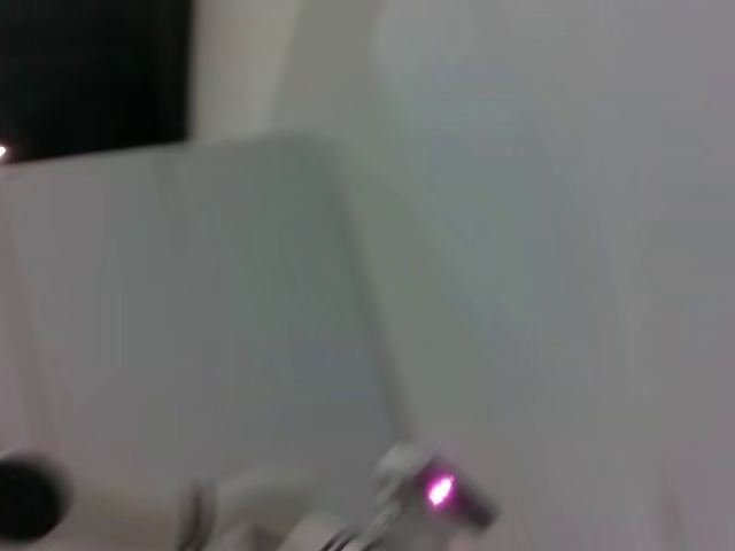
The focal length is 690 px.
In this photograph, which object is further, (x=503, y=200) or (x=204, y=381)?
(x=204, y=381)

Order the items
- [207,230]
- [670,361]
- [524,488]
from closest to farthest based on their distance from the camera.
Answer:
[670,361], [524,488], [207,230]

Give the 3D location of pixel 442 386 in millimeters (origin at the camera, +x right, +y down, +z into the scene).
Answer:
(114, 184, 1178)

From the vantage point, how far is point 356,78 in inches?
46.09

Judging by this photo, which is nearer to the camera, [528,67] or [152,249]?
[528,67]

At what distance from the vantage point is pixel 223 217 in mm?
1427

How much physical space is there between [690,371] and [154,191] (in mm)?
1088

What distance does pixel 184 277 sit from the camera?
1395mm

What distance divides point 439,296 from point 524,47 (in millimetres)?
447

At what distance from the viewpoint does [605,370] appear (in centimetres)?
77.7

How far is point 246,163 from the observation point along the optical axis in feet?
4.75

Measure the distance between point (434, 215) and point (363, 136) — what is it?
0.24 metres

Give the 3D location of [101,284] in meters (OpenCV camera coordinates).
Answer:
(-0.533, 0.012, 1.365)

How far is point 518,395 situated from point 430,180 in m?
0.33

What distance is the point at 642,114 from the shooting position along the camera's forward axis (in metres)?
0.63

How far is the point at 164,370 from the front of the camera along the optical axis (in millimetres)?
1350

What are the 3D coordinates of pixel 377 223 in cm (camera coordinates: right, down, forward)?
(0.3, -9.8, 124.8)

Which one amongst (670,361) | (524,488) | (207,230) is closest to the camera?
(670,361)

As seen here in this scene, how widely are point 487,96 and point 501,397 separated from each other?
1.403 feet

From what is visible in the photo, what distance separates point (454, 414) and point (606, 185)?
578mm

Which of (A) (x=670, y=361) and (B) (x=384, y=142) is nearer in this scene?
(A) (x=670, y=361)

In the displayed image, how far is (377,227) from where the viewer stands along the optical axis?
1254 mm

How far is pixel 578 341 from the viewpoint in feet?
2.65
